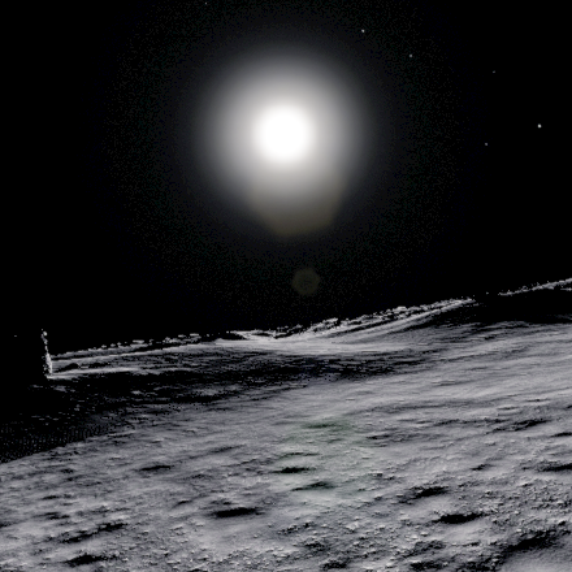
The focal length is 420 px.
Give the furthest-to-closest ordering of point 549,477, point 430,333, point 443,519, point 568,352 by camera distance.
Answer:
1. point 430,333
2. point 568,352
3. point 549,477
4. point 443,519

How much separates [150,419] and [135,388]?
562cm

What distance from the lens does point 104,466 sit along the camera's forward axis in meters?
11.6

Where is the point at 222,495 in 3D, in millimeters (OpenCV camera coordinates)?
(-1260, 4278, 8100)

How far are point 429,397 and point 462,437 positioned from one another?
448 centimetres

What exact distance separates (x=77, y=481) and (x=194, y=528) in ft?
17.8

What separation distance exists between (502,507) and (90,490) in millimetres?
9007

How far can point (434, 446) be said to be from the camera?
871 cm

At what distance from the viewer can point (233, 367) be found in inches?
962

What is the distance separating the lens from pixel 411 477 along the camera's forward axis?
7.29m

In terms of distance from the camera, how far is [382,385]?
16.4m

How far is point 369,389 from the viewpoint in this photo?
16006 millimetres

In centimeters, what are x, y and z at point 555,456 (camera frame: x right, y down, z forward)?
(485, 311, 694)

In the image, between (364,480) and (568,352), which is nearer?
(364,480)

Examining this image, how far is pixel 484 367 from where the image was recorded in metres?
16.8

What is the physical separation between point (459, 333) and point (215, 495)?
24817 mm

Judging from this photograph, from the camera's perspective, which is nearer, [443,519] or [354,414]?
[443,519]

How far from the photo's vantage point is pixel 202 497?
8.21 metres

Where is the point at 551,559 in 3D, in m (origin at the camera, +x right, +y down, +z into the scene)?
(2.93, 3.04, 4.16)

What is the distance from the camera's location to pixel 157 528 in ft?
23.4

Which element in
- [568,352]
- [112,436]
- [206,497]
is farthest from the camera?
[568,352]

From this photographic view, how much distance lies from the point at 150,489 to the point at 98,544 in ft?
7.45

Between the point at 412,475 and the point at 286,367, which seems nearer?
the point at 412,475
